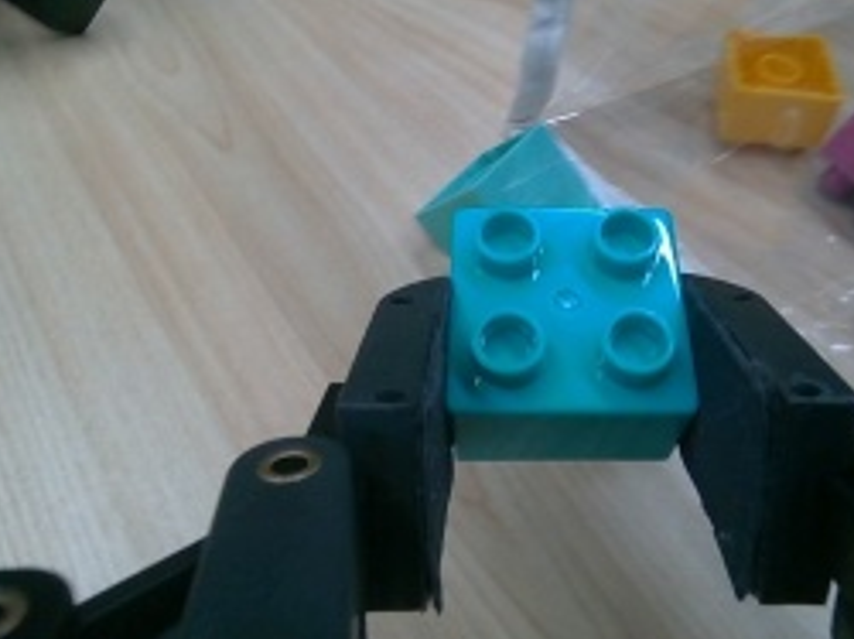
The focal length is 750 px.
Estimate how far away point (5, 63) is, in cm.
26.0
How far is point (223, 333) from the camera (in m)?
0.19
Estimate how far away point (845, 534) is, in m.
0.07
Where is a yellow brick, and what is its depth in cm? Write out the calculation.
Position in the image: (780, 93)
Edge pixels: (718, 87), (837, 94)
Size in the image = √((837 - 718)² + (94 - 87)²) = 119 px
Real size ≈ 3.5 cm
Depth = focal length × real size / size in the image = 750 × 3.5 / 119 = 22.1 cm
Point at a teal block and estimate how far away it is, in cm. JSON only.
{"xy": [568, 346], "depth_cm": 9.6}
